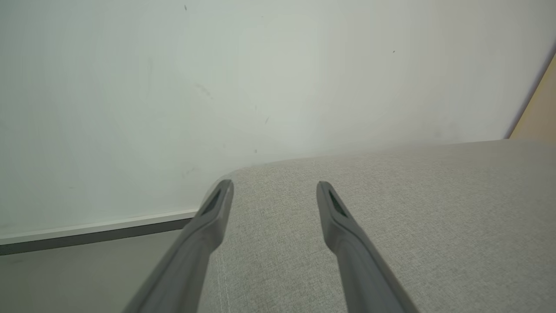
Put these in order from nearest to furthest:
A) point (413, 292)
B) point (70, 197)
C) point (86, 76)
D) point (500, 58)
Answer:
point (413, 292) → point (86, 76) → point (70, 197) → point (500, 58)

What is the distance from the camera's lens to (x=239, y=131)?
0.582 meters

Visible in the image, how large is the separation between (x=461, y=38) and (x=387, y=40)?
28.0cm

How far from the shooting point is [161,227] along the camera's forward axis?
65.4 centimetres

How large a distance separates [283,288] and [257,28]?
0.517m

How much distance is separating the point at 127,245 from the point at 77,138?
1.074 ft

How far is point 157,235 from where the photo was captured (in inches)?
25.79

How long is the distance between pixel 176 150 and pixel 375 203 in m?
0.495

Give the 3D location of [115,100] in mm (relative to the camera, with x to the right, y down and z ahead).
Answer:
(-358, -160, 459)

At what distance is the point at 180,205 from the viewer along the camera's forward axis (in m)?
0.642

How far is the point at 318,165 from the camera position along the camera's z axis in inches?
14.30

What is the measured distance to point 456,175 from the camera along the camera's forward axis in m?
0.330

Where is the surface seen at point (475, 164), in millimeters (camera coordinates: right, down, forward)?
(356, -15, 365)

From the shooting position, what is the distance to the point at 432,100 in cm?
72.0

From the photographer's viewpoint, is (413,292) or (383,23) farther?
(383,23)

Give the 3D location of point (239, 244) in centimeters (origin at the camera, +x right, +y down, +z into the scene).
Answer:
(-4.3, 8.1, 23.9)

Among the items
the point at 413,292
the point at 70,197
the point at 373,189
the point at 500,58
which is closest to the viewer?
the point at 413,292

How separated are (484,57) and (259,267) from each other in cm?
100.1

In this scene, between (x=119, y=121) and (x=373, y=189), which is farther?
(x=119, y=121)

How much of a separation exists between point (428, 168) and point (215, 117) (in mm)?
475

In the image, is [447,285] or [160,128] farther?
[160,128]

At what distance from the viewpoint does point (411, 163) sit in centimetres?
36.7

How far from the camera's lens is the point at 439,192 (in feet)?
0.949
